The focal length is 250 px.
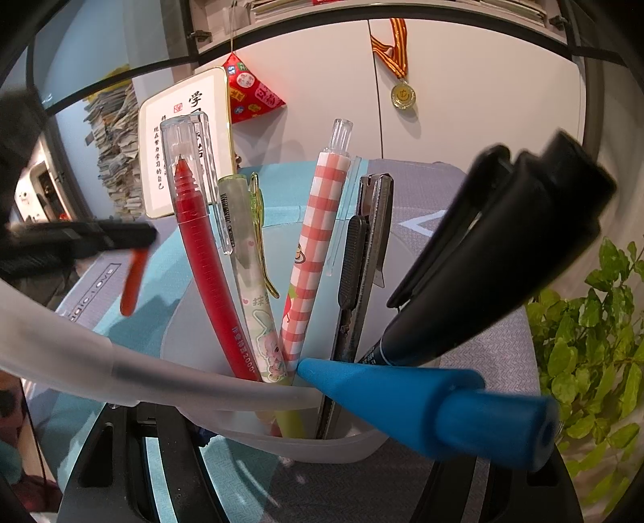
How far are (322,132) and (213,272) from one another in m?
0.587

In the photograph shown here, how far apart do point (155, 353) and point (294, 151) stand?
0.588 meters

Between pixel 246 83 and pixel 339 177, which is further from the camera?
pixel 246 83

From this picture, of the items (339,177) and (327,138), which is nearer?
(339,177)

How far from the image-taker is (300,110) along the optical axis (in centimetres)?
51.0

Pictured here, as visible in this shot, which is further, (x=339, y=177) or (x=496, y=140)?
(x=496, y=140)

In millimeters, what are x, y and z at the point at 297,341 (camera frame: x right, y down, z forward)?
(-8, 25, 91)

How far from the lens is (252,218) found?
0.076 m

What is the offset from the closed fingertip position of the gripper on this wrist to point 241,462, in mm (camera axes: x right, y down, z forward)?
(-43, 63, -30)

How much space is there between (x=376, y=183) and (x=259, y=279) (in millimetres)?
48

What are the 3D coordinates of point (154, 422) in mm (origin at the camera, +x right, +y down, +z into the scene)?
(-58, 51, 61)

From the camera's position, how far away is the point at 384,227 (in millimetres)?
70

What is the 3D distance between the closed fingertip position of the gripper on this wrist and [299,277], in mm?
59

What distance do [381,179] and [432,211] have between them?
0.213m

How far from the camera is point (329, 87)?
45.1 centimetres

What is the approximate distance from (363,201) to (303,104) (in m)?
0.579

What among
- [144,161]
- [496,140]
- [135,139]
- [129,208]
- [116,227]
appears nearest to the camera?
[116,227]

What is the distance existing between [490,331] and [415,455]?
0.096m

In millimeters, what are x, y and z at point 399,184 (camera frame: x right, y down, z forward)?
(107, -121, 305)

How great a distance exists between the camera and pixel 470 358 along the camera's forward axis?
0.127 metres

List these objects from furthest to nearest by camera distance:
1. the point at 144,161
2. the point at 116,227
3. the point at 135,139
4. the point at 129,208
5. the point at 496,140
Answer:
the point at 129,208
the point at 135,139
the point at 496,140
the point at 144,161
the point at 116,227

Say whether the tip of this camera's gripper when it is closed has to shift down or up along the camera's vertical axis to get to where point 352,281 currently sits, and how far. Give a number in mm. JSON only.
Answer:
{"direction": "up", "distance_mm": 35}

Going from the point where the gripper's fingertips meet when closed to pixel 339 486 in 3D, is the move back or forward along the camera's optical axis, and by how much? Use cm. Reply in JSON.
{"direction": "back", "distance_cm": 4.2}

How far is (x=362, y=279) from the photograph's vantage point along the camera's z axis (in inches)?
2.91

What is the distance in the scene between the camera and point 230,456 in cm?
10.2

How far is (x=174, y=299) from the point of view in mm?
206

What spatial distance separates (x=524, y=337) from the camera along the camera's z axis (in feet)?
0.412
